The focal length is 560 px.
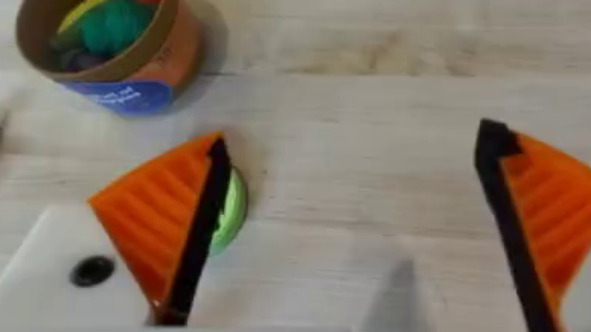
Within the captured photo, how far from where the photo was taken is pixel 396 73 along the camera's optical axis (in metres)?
0.487

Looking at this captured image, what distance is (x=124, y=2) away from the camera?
451 millimetres

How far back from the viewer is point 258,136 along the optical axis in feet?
1.648

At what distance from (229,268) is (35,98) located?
28.8 cm

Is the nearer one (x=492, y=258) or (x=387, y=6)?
(x=492, y=258)

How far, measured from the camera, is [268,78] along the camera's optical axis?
522 millimetres

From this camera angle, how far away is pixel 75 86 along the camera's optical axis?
18.41 inches

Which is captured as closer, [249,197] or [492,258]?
[492,258]

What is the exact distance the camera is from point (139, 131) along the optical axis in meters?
0.538

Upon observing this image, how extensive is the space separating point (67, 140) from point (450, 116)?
0.362 m

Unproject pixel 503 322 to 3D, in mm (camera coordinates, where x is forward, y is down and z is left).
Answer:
(396, 110, -147)

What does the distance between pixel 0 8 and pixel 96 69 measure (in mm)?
302

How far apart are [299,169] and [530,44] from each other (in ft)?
0.749

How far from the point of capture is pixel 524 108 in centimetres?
44.4

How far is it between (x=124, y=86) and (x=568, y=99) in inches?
14.47

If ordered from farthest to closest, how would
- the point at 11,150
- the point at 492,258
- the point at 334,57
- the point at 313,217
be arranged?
the point at 11,150
the point at 334,57
the point at 313,217
the point at 492,258

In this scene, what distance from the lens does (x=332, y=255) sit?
44.6cm

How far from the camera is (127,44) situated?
0.451 meters

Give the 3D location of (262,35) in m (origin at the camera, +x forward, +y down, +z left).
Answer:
(0.541, -0.128, 0.032)

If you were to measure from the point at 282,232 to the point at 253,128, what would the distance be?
0.331ft

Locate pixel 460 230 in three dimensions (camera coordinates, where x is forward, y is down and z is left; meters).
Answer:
(0.425, 0.050, -0.127)

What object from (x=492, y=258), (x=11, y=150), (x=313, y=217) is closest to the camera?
(x=492, y=258)

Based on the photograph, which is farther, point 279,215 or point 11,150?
point 11,150
